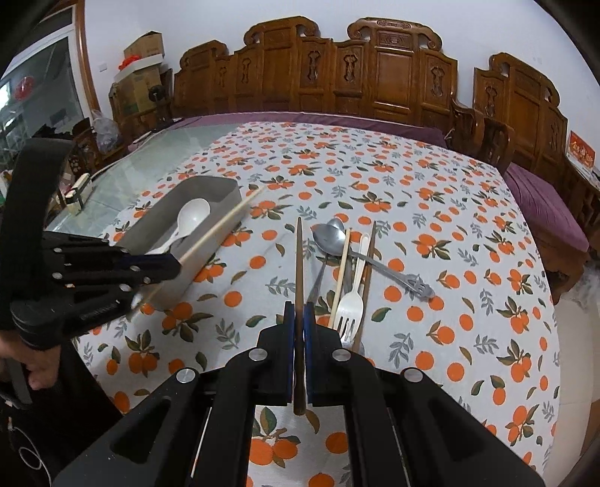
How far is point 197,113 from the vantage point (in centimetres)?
147.7

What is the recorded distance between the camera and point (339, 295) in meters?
0.235

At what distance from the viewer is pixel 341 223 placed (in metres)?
0.302

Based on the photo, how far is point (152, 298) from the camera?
219 mm

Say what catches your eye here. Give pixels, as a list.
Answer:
- dark chopstick (298, 263)

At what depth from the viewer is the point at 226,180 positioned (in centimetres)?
32.7

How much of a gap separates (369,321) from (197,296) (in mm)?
195

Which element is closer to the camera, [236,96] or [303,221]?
[303,221]

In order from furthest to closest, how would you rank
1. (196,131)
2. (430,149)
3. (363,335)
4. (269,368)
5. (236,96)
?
(236,96), (196,131), (430,149), (363,335), (269,368)

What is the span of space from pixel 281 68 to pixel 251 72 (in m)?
0.233

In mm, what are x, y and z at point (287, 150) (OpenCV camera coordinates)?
(-25, -243, 508)

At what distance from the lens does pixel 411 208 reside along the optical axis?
1.099ft

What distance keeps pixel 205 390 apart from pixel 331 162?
463 mm

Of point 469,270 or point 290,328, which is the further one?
point 469,270

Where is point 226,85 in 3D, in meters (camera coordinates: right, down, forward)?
(-0.511, -1.194, 1.267)

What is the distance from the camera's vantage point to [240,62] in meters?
1.139

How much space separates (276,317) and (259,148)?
0.448 metres

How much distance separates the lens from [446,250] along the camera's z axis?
0.896 feet
